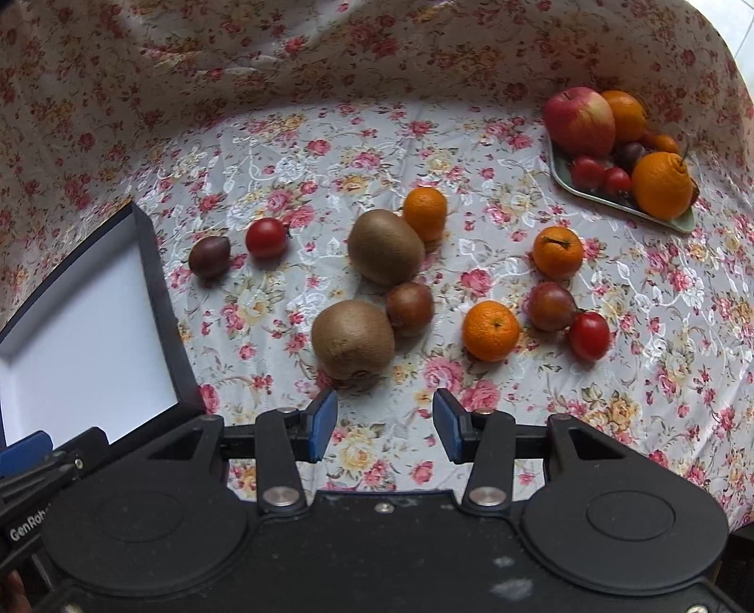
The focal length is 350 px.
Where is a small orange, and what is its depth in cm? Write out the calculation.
Pixel: (425, 212)
Opposite edges: (411, 190), (443, 233)
Apparent span = √((443 - 411)² + (233 - 190)²) = 54 px
True span ≈ 4.0 cm
Distance = focal length · true span / apparent span = 350 · 4.0 / 54 = 25.9 cm
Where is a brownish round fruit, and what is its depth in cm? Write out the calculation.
Pixel: (410, 307)
Opposite edges: (409, 282), (409, 337)
Apparent span = 337 - 282 = 55 px
True span ≈ 3.7 cm
Distance = focal length · true span / apparent span = 350 · 3.7 / 55 = 23.5 cm
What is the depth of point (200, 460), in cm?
6.4
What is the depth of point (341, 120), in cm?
34.2
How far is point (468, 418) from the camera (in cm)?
9.6
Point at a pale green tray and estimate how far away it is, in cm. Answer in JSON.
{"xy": [612, 201], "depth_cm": 28.2}
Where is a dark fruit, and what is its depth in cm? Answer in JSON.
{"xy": [209, 256], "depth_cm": 26.1}
